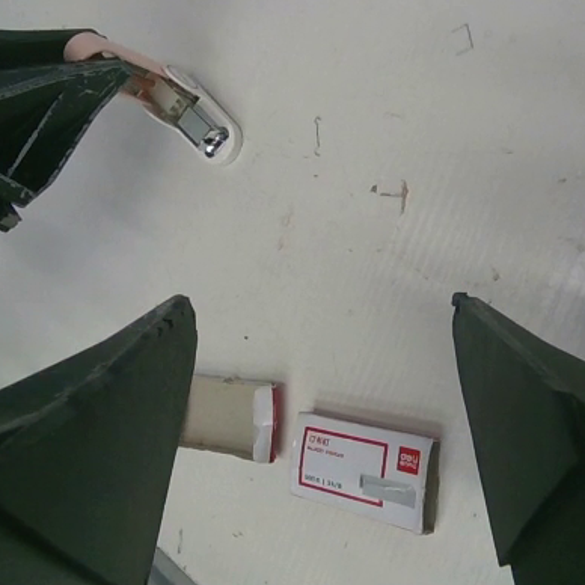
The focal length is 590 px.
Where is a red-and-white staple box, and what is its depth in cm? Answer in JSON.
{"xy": [362, 471], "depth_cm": 25.4}
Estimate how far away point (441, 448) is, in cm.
25.1
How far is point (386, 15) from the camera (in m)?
0.290
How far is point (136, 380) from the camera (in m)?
0.102
